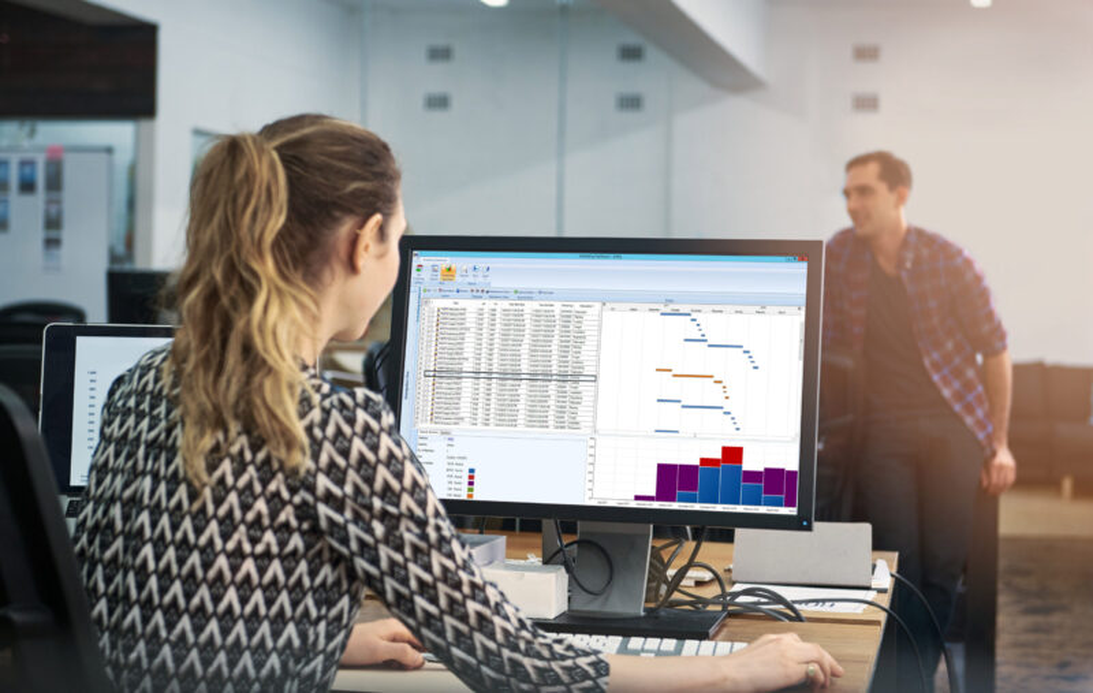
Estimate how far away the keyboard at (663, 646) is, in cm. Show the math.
Opposite edges: (558, 636), (747, 645)
Real size ≈ 21.5 cm
Apparent size = √((747 − 558)² + (645 − 636)²) = 189 px
Focal length ≈ 1300 px
Depth = focal length × real size / apparent size = 1300 × 21.5 / 189 = 147.9 cm
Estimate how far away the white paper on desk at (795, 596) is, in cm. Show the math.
Opposite edges: (731, 591), (874, 598)
Real size ≈ 19.9 cm
Apparent size = √((874 − 731)² + (598 − 591)²) = 143 px
Depth = focal length × real size / apparent size = 1300 × 19.9 / 143 = 180.9 cm
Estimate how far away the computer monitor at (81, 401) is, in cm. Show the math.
Opposite edges: (73, 323), (73, 496)
Real size ≈ 26.0 cm
Apparent size = 496 − 323 = 173 px
Depth = focal length × real size / apparent size = 1300 × 26.0 / 173 = 195.4 cm
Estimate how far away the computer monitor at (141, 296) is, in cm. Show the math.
Opposite edges: (106, 275), (169, 275)
Real size ≈ 15.7 cm
Apparent size = 169 − 106 = 63 px
Depth = focal length × real size / apparent size = 1300 × 15.7 / 63 = 324.0 cm
